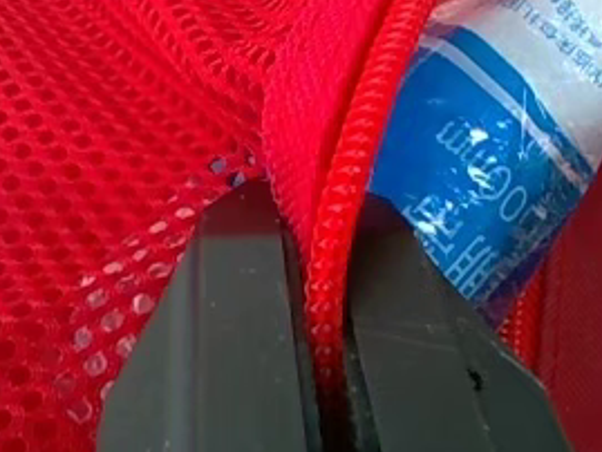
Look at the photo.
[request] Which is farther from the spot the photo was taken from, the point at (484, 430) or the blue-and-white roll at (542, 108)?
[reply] The blue-and-white roll at (542, 108).
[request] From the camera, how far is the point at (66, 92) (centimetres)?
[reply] About 12.5 cm.
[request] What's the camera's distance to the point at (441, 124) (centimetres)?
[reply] About 11.1 cm.
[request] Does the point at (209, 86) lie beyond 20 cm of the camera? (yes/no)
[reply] No.
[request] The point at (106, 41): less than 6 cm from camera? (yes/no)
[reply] No.
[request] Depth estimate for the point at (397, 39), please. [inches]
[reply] About 3.5 in.
